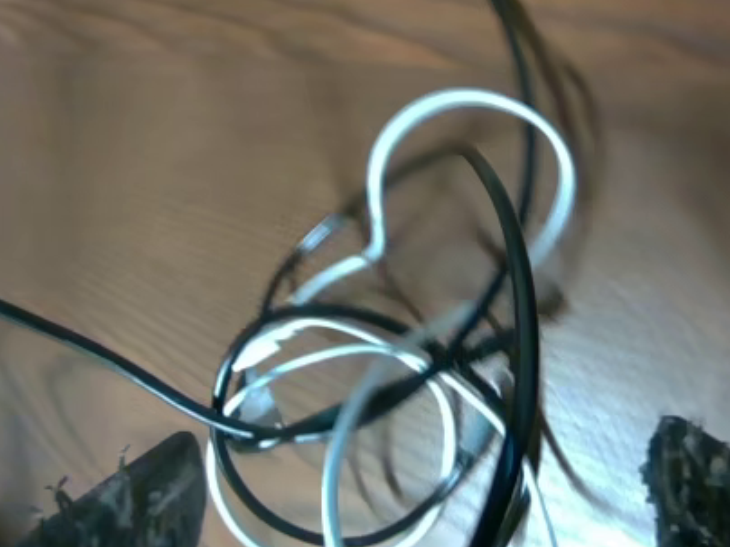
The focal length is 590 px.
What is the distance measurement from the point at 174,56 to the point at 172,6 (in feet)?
0.088

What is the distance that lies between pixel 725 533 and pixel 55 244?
1.359 feet

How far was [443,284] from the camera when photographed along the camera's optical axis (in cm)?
21.8

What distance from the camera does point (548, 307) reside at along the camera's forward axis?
7.59 inches

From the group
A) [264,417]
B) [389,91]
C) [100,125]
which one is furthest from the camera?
[100,125]

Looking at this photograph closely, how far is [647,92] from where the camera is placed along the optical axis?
172 millimetres

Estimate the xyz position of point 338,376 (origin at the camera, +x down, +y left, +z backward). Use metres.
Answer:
(0.044, 0.010, -0.250)

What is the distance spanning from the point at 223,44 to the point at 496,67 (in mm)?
151

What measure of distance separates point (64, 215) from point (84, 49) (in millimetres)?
104

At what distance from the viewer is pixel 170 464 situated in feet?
0.287

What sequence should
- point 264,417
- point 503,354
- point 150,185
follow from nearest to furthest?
point 503,354, point 264,417, point 150,185

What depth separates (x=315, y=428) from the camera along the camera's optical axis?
25.9 centimetres

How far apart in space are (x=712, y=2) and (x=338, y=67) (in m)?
0.141

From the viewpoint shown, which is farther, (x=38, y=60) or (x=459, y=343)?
(x=38, y=60)

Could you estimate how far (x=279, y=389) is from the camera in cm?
27.3

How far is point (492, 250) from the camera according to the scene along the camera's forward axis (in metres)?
0.205

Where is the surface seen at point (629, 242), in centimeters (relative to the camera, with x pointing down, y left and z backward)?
(-1.0, -8.2, -17.6)

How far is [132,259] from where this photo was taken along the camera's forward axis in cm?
34.3

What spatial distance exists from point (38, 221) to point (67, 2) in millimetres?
142

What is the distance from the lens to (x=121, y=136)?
347 millimetres

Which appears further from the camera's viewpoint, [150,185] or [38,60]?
[38,60]

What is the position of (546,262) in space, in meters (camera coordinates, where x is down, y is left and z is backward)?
(-0.004, -0.061, -0.193)

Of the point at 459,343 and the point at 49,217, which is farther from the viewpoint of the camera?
the point at 49,217
